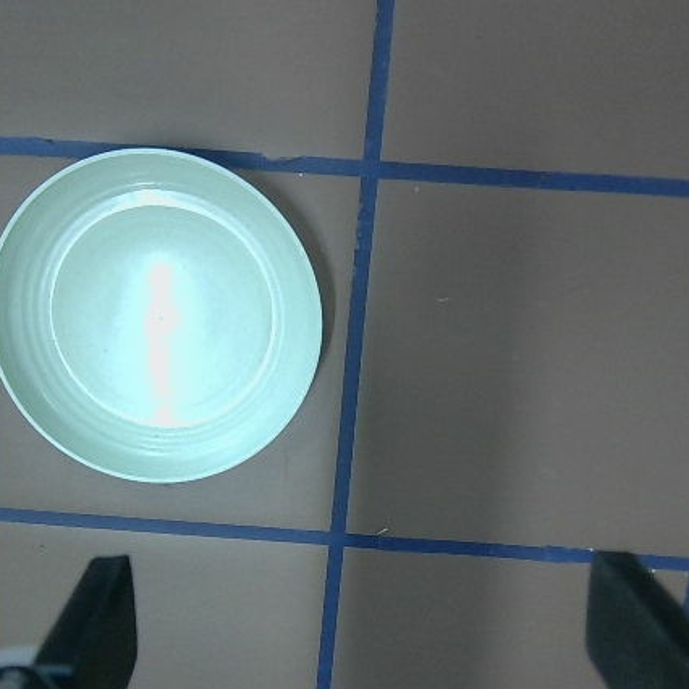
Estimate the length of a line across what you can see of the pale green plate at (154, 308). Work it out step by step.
True size ≈ 19.7 cm
Opposite edges: (153, 149), (153, 481)
Apparent size = 481 − 149 = 332 px
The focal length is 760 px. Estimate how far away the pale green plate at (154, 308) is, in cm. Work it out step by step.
Distance from the camera = focal length × true size / apparent size = 760 × 19.7 / 332 = 45.1 cm
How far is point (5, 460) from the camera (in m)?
0.494
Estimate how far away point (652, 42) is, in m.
0.418
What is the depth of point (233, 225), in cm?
43.9
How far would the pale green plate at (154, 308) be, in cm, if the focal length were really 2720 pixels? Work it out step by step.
Distance from the camera = focal length × true size / apparent size = 2720 × 19.7 / 332 = 161.4 cm
